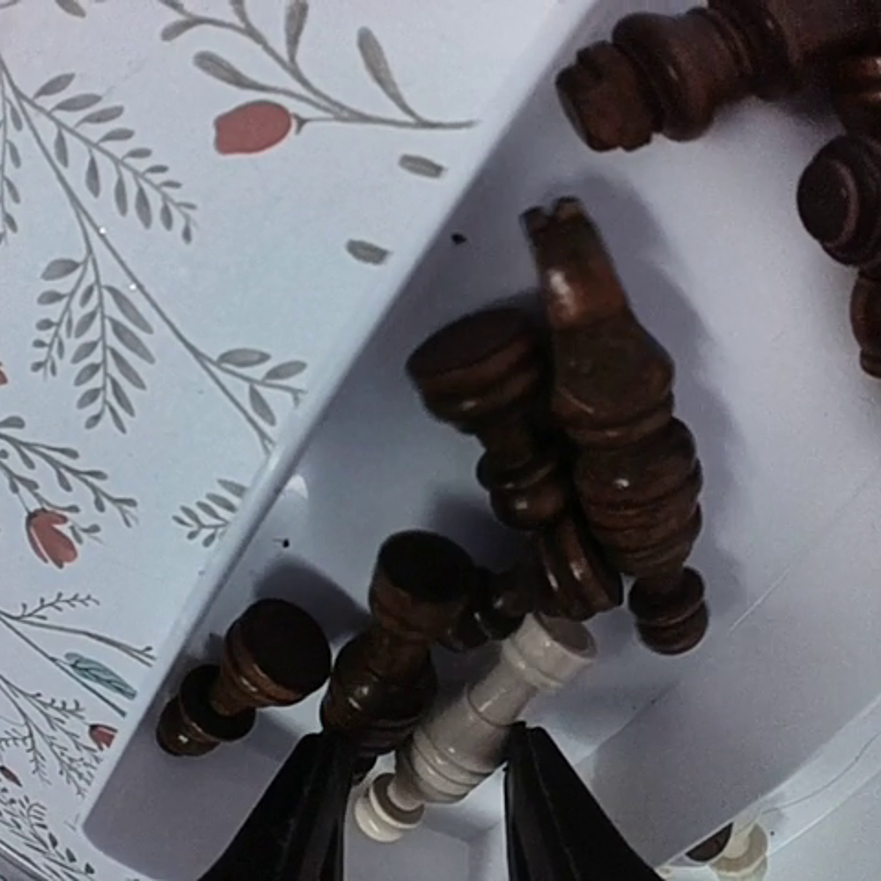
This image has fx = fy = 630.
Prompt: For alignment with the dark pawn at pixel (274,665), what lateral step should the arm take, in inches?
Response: 0.9in to the left

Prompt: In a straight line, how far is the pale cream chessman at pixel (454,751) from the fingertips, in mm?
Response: 8mm

